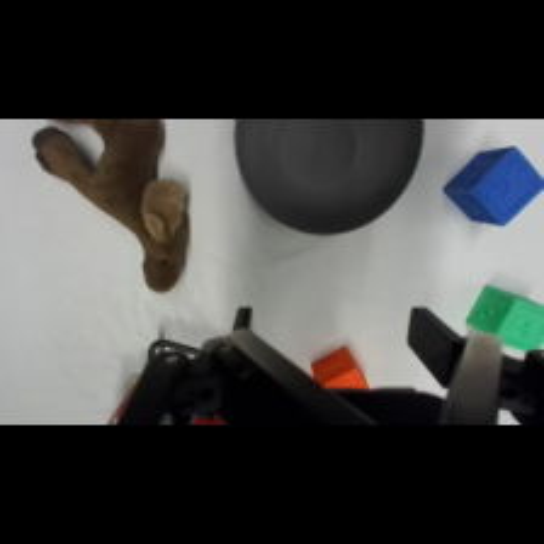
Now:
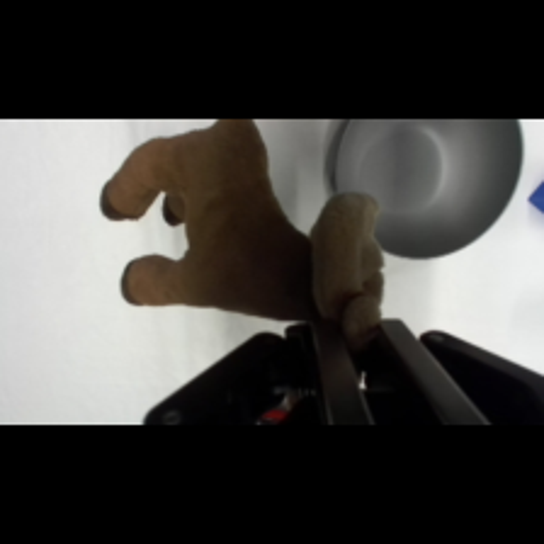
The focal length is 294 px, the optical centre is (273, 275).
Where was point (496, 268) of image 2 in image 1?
[407, 255]
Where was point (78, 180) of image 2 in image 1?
out of view
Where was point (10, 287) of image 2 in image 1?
out of view
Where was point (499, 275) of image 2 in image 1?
[409, 263]
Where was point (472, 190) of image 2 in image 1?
[382, 172]
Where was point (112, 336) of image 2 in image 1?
[17, 287]
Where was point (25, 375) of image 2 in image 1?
out of view
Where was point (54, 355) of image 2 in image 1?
out of view
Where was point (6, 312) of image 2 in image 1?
out of view
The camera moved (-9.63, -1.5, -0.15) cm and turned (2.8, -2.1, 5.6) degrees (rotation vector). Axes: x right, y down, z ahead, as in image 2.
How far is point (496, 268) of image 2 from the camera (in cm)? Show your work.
Match in image 1: (407, 255)
Lens distortion: small
With the camera's turn undone = (407, 255) rotated by (-2.8, 2.1, -5.6) degrees = (418, 255)
Parallax in x = 418 − 496 = -78 px
Pixels from centre = 418 − 273 = 145 px
Depth = (focal length × move right − pixels from centre × move ahead) ÷ parallax = (294 × (-9.63) − 145 × (-0.15)) ÷ (-78) = (-2831.22 − (-21.75)) ÷ (-78) = -2809.47 ÷ (-78) = 36.0 cm
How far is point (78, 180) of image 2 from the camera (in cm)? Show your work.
Match in image 1: out of view, so can't triangulate
Estimated depth ≈ 33.5 cm
